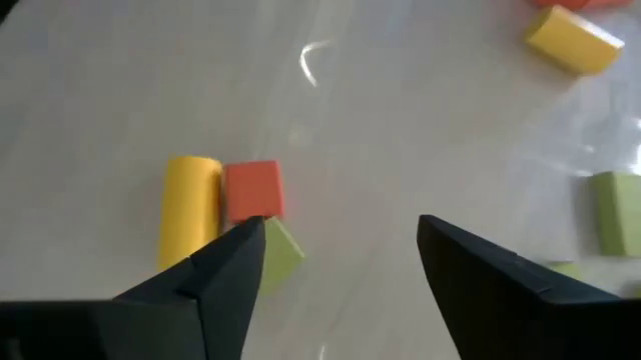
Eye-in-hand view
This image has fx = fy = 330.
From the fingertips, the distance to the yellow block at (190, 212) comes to 9.0cm.
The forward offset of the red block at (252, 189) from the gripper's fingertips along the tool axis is 5.6cm.
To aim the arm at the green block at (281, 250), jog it 2.9cm left and 3.5cm down.
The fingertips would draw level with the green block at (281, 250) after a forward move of 4.2cm.
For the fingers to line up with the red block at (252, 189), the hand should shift 4.4cm left.
